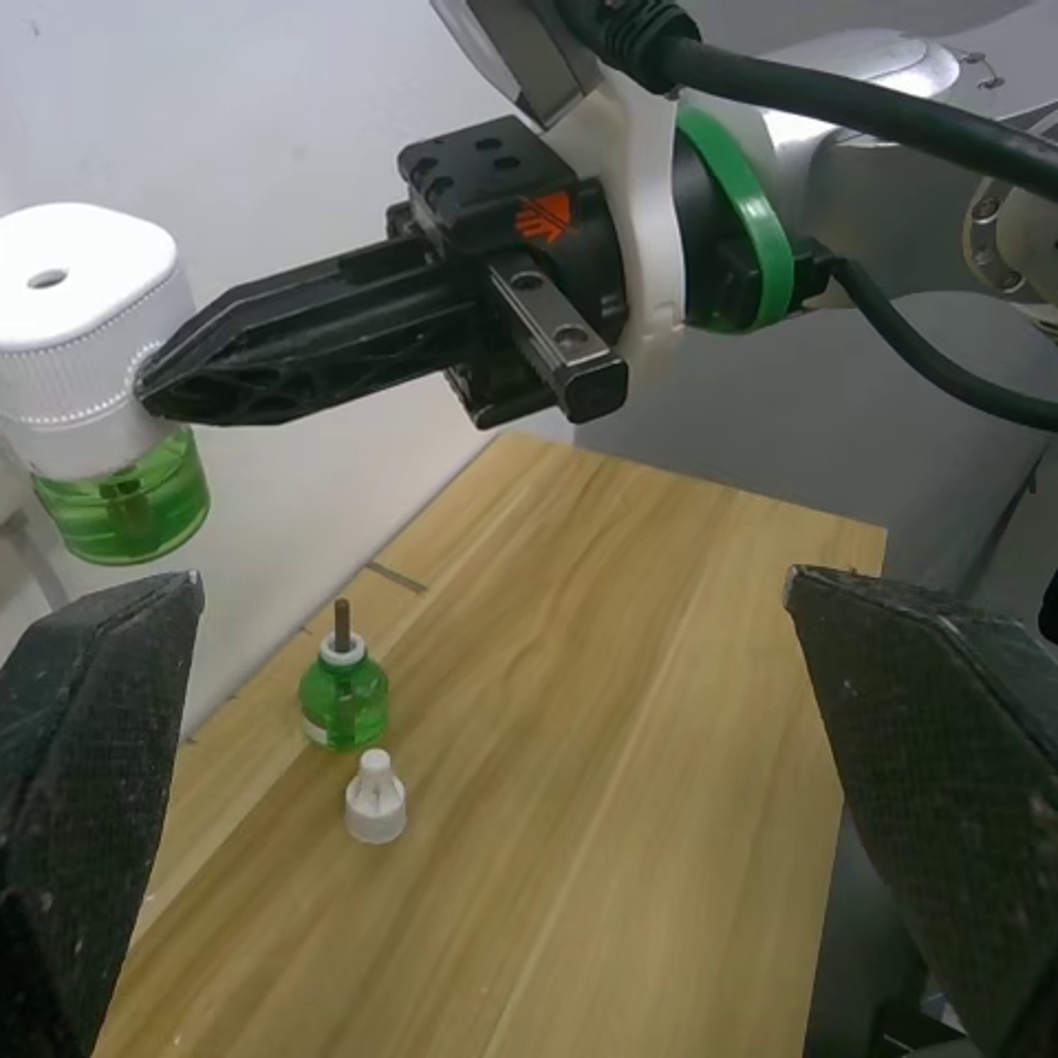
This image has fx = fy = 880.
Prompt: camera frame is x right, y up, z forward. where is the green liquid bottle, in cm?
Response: (-7.1, 0.8, 20.4)

